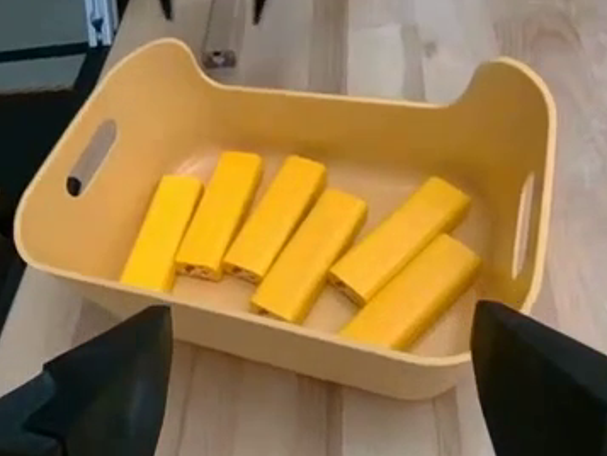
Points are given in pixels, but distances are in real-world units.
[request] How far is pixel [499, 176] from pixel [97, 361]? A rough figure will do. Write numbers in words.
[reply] Twenty-four centimetres.
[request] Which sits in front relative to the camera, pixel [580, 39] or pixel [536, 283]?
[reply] Pixel [536, 283].
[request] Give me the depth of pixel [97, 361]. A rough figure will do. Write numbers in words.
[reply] Eight centimetres.
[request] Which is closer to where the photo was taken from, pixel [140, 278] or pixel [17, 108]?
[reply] Pixel [140, 278].
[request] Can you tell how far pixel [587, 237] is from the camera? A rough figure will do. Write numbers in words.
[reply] Twenty-eight centimetres.
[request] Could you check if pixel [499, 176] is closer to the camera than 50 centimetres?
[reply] Yep.
